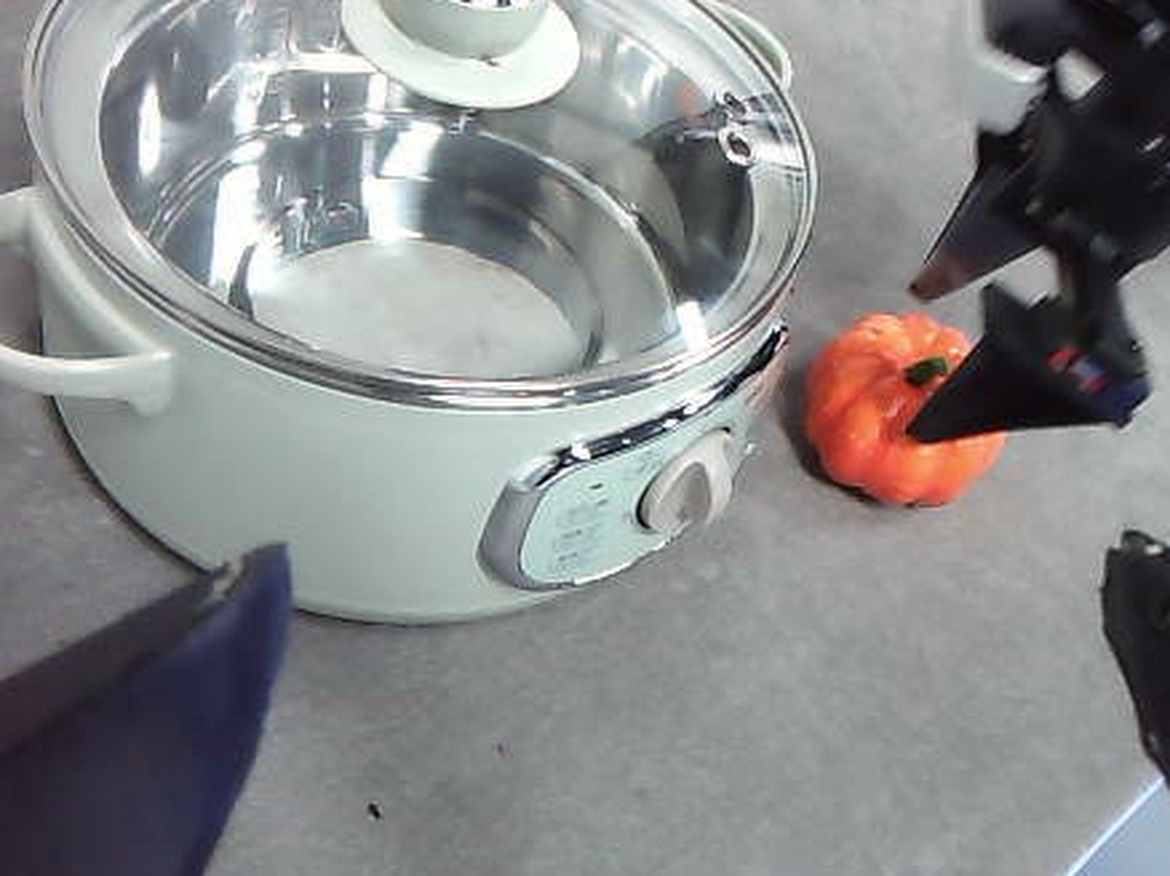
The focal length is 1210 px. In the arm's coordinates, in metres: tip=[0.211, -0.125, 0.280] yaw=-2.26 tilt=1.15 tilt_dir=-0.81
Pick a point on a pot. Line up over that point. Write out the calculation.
Pot: pixel (391, 412)
Spot straight below the gripper: below the image
Error right in the image: about -0.047 m
Error up in the image: about 0.135 m
Image right, in the arm's axes = (cos(yaw), sin(yaw)) = (cos(-2.26), sin(-2.26)) = (-0.636, -0.772)
Image up, in the arm's axes = (-sin(yaw), cos(yaw)) = (0.772, -0.636)
Move = error right * image right + error up * image up = -0.047 * (-0.636, -0.772) + 0.135 * (0.772, -0.636) = (0.134, -0.050) m
New position = tip + move = (0.211, -0.125) + (0.134, -0.050) = (0.345, -0.175) m
Distance to move = sqrt(0.134^2 + (-0.050)^2) = 0.143 m
Lined up before moving (within 0.02 m)? 0.143 >= 0.02, so no
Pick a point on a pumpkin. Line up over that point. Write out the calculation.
Pumpkin: pixel (893, 412)
Spot straight below the gripper: below the image
Error right in the image: about 0.134 m
Error up in the image: about 0.236 m
Image right, in the arm's axes = (cos(yaw), sin(yaw)) = (cos(-2.26), sin(-2.26)) = (-0.636, -0.772)
Image up, in the arm's axes = (-sin(yaw), cos(yaw)) = (0.772, -0.636)
Move = error right * image right + error up * image up = 0.134 * (-0.636, -0.772) + 0.236 * (0.772, -0.636) = (0.097, -0.254) m
New position = tip + move = (0.211, -0.125) + (0.097, -0.254) = (0.308, -0.379) m
Distance to move = sqrt(0.097^2 + (-0.254)^2) = 0.272 m
Lined up before moving (within 0.02 m)? 0.272 >= 0.02, so no
